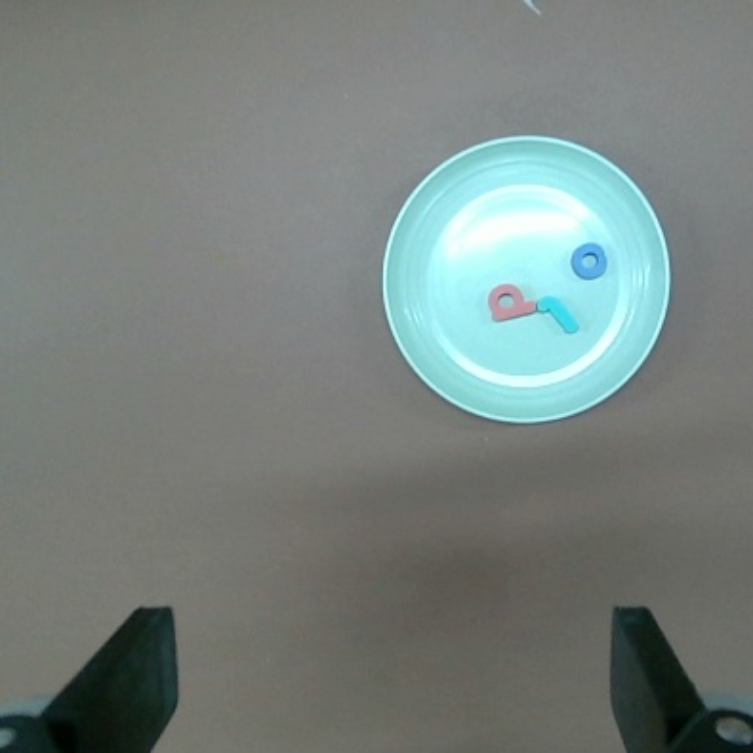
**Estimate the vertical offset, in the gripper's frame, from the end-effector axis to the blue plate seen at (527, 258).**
It's 3.6 inches up.

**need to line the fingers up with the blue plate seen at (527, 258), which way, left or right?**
Right, as far as I can tell.

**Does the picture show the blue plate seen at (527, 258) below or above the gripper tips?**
The blue plate seen at (527, 258) appears above the gripper tips in the picture.

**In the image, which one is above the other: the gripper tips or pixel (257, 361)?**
Pixel (257, 361) appears above the gripper tips in the image.

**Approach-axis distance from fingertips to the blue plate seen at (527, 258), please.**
Estimated 14.8 inches.

